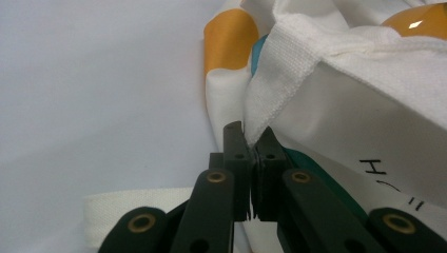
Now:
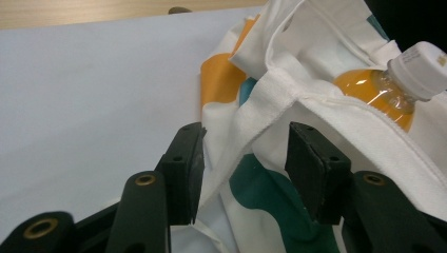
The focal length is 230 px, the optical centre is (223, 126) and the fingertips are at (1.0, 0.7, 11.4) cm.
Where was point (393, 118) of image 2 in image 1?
out of view
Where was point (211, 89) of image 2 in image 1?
[216, 53]
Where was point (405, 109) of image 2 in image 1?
out of view
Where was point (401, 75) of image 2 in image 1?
out of view
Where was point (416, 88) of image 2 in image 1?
out of view
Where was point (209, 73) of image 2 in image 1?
[213, 35]
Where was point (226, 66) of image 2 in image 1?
[234, 24]
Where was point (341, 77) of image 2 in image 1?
[395, 17]
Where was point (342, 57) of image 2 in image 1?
[388, 1]
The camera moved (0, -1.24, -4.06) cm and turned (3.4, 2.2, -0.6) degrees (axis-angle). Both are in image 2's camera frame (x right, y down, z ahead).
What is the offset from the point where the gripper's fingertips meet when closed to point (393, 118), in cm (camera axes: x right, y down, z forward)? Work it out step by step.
Match in image 1: out of view, so can't triangulate
Depth ≈ 14.0 cm
Right of the camera ≈ 10.5 cm
Down from the camera ≈ -0.5 cm
Offset = (right, down, depth) - fingertips = (10.5, -0.5, 14.0) - (1.0, 0.7, 11.4) = (9.5, -1.2, 2.6) cm
Between the fingers? no
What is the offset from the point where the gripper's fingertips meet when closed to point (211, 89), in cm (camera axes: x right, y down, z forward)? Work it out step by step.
Match in image 1: (216, 53)
Lens distortion: small
Corrected for the turn = (216, 53) rotated by (-3.4, -2.2, 0.6) degrees = (208, 68)
Parallax in y = 68 - 89 = -21 px
Pixels from centre = 68 - 126 = -58 px
Depth = (focal length × move down - pixels from centre × move ahead) / parallax = (230 × (-1.24) - (-58) × (-4.06)) / (-21) = (-285.2 - 235.48) / (-21) = -520.68 / (-21) = 24.8 cm
Right of the camera = (x - centre x) × depth / focal length = (211 - 223) × 24.8 / 230 = -1.3 cm
Down from the camera = (y - centre y) × depth / focal length = (89 - 126) × 24.8 / 230 = -4.0 cm
Offset = (right, down, depth) - fingertips = (-1.3, -4.0, 24.8) - (1.0, 0.7, 11.4) = (-2.3, -4.7, 13.4) cm
Between the fingers? no
